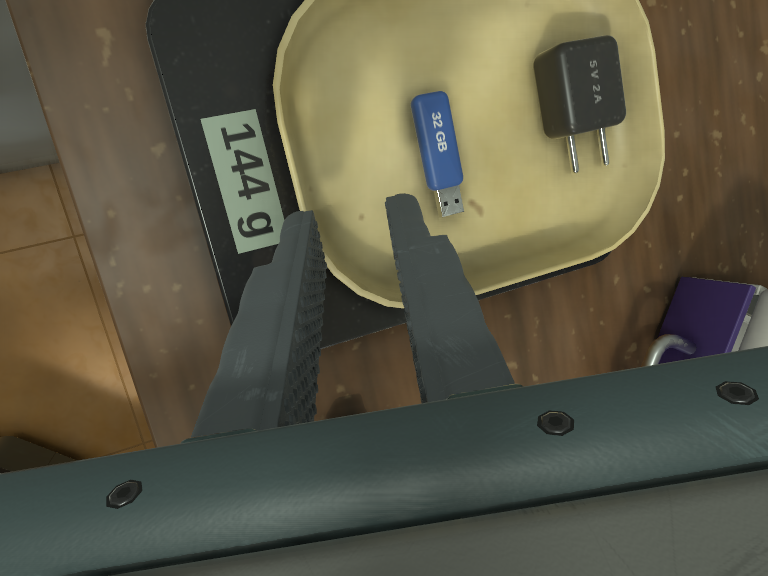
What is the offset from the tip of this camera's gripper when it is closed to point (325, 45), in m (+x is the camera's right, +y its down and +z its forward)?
(-0.015, -0.087, 0.035)

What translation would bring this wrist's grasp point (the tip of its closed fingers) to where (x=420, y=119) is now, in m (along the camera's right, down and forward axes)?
(0.028, -0.057, 0.046)

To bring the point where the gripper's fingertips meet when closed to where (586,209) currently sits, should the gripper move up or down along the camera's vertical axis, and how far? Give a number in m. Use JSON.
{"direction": "up", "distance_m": 0.022}

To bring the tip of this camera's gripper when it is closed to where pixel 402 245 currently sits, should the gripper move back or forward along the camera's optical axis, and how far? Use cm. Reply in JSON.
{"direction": "back", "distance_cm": 4.8}

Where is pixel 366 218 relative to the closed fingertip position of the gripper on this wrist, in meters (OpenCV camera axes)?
(0.003, -0.012, 0.053)

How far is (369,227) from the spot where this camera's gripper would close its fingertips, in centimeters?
5.5

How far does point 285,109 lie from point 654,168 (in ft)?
0.63

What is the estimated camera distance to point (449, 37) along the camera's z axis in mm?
262

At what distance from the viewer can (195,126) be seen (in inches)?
9.23

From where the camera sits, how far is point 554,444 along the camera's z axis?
0.07 m

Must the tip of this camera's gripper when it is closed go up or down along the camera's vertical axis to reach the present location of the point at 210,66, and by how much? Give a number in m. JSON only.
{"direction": "up", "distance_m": 0.074}

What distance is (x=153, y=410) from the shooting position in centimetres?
26.0

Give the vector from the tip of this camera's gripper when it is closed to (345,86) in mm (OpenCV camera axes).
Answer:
(-7, -71, 42)

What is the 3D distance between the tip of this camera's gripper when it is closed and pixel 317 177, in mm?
55

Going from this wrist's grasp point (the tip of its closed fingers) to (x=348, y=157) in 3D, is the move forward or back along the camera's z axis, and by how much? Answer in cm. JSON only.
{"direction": "forward", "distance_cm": 4.7}

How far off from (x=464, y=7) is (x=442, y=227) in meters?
0.11

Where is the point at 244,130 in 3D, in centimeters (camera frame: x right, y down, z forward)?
(-6.2, -7.0, 24.0)

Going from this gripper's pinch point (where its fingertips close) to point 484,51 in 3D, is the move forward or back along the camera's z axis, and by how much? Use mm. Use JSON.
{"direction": "forward", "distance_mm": 61}

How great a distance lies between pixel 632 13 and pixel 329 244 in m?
0.19

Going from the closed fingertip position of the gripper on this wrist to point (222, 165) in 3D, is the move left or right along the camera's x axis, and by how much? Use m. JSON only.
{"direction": "left", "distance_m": 0.060}
